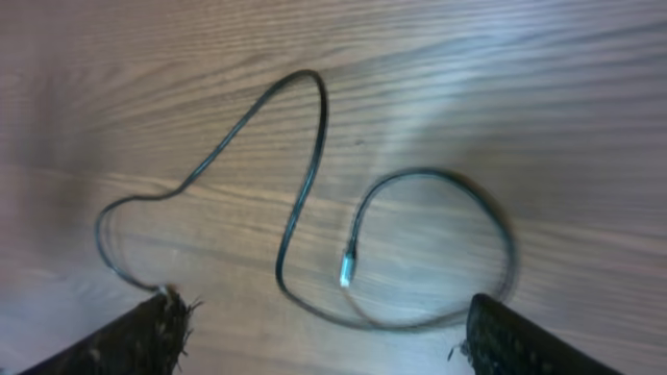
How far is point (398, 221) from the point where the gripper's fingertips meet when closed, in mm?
187

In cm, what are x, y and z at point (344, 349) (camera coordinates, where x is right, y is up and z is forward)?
(1.3, -15.7, 32.4)

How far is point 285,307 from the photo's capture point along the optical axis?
341mm

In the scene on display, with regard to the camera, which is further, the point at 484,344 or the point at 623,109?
the point at 623,109

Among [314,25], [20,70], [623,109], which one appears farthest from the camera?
[20,70]

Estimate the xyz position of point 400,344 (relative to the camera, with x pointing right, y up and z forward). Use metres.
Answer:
(0.062, -0.140, 0.298)

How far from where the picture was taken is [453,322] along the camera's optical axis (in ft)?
0.90

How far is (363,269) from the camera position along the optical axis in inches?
11.65

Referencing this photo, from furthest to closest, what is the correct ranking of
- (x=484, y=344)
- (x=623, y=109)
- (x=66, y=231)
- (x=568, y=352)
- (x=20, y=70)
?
(x=66, y=231) > (x=20, y=70) > (x=623, y=109) > (x=484, y=344) > (x=568, y=352)

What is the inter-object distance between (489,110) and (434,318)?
0.560 ft

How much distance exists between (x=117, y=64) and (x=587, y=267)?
45.9cm

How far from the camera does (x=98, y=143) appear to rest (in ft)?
1.30

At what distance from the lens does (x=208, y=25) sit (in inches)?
11.83

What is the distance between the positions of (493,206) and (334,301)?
0.540 ft

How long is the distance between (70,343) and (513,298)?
64.5 centimetres

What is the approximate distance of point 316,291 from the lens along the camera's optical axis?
0.32 metres

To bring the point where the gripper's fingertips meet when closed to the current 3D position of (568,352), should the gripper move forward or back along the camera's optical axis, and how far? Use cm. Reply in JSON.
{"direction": "back", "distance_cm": 3.2}

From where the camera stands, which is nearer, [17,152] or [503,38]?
[503,38]

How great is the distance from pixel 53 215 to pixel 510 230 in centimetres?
56.6

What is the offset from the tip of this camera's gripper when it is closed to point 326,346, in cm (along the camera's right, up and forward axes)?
(-0.4, -12.3, 23.7)

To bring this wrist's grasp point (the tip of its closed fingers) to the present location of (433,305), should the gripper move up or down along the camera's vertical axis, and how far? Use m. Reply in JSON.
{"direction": "down", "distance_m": 0.064}

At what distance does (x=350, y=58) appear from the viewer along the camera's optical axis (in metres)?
0.26

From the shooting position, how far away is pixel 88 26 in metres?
0.36

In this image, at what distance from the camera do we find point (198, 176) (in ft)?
1.14

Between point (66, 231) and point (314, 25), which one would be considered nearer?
point (314, 25)

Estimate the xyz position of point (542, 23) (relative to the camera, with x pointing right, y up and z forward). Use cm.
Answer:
(13.1, 10.1, 20.7)

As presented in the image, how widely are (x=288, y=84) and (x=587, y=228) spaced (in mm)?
243
